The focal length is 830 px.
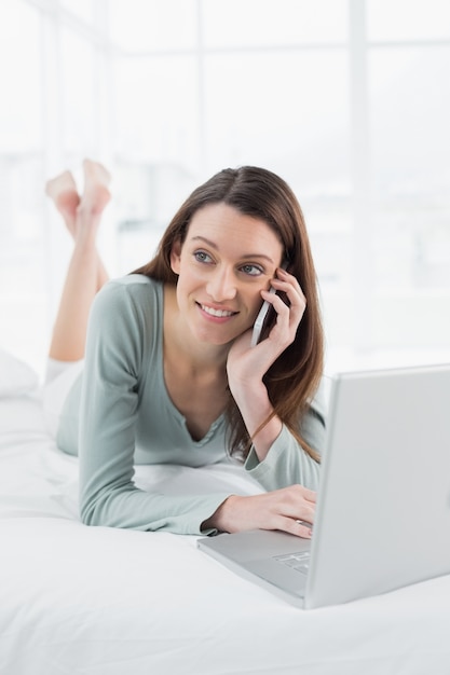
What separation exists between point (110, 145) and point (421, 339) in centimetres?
331

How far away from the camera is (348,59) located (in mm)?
6879

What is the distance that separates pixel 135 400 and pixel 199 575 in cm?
51

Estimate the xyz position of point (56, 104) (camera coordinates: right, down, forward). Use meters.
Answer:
(-1.22, -1.70, 6.06)

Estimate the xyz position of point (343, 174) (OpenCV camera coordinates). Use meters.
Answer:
(1.05, -1.44, 7.37)

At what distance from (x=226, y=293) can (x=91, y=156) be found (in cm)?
583

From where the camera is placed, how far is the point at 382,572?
109 cm

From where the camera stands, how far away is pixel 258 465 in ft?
5.33

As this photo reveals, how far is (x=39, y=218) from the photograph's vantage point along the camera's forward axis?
287 inches

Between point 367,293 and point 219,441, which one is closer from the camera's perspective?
point 219,441

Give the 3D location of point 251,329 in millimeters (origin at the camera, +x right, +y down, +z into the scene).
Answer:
(54, -16, 1673)

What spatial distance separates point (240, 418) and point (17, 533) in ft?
1.89

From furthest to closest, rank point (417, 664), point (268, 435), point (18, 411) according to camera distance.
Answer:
point (18, 411), point (268, 435), point (417, 664)

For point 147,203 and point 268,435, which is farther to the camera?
point 147,203

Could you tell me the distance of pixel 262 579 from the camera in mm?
1164

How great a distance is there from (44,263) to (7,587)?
16.6 feet

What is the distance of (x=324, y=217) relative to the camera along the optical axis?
7.47 metres

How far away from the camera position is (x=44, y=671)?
1.12 m

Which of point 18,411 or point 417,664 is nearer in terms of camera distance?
point 417,664

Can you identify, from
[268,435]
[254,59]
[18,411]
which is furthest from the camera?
[254,59]

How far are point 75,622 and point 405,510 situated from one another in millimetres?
468

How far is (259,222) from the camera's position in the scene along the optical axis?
154 centimetres

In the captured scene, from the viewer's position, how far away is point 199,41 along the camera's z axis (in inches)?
285
